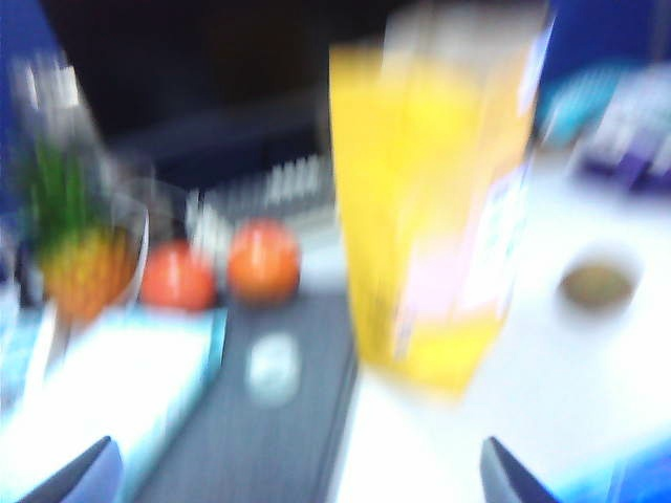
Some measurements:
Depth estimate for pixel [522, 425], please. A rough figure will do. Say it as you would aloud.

thirty-seven centimetres

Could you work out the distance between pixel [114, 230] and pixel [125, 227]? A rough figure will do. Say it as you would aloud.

seven centimetres

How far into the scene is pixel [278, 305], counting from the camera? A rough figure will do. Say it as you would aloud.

fifty-one centimetres

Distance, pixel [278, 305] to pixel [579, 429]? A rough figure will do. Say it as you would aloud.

thirty centimetres

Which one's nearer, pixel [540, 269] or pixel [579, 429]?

pixel [579, 429]

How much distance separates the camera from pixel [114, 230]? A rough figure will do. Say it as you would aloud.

fifty-four centimetres

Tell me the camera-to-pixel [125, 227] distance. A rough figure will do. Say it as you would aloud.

sixty-one centimetres

